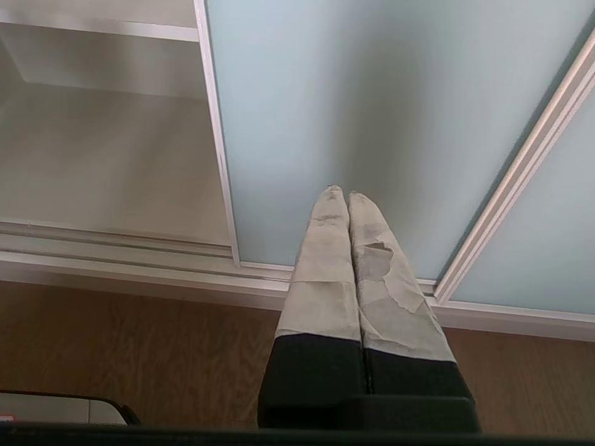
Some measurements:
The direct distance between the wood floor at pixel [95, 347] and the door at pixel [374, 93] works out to 66.4 cm.
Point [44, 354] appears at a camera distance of 73.0 cm.
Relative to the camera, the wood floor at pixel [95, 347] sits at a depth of 74.2 cm.
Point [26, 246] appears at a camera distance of 79.0 cm.
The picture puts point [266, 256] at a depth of 74.8 cm.
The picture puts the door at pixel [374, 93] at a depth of 44.8 cm.
